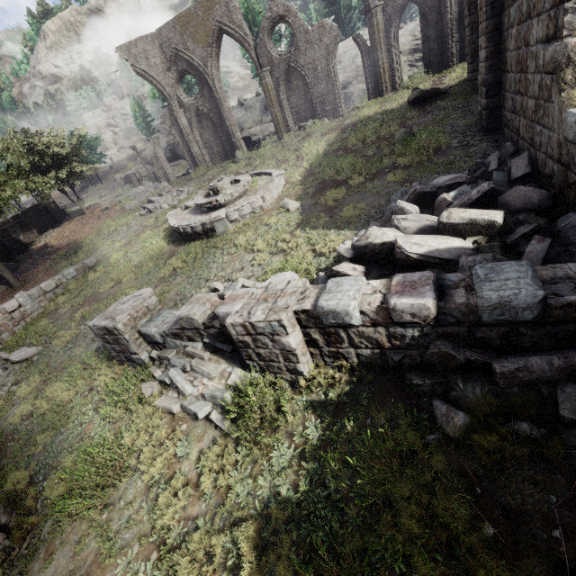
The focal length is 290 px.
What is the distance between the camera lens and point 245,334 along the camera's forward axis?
532 centimetres

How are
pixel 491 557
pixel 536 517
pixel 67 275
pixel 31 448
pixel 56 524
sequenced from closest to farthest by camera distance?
pixel 491 557 → pixel 536 517 → pixel 56 524 → pixel 31 448 → pixel 67 275

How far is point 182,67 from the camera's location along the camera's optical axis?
72.2 feet

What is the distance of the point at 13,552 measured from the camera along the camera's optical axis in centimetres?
511

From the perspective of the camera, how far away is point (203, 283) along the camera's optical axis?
10.0 metres

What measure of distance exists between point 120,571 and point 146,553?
0.43 m

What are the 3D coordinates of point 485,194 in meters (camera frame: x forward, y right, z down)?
(5.75, 3.94, -1.86)

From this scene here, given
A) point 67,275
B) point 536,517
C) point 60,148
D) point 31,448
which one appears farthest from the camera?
point 60,148

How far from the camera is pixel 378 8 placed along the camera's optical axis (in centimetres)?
1750

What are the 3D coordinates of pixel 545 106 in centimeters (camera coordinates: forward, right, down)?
(565, 506, -356)

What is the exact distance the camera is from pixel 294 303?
5121 mm

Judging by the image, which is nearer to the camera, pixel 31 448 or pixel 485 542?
pixel 485 542

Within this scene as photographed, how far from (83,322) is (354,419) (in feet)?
37.8

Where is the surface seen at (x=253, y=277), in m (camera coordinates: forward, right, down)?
(9.07, -1.09, -0.33)

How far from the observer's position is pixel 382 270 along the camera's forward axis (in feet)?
20.7

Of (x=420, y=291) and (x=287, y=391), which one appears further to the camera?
(x=287, y=391)

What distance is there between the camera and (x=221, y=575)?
12.6 ft

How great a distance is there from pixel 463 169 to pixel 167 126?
24.2 metres

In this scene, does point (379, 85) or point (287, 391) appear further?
point (379, 85)

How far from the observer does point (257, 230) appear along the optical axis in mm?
11406

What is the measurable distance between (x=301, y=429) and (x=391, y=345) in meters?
2.08

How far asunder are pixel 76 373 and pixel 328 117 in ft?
71.5

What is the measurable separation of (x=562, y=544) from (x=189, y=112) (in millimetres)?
28938
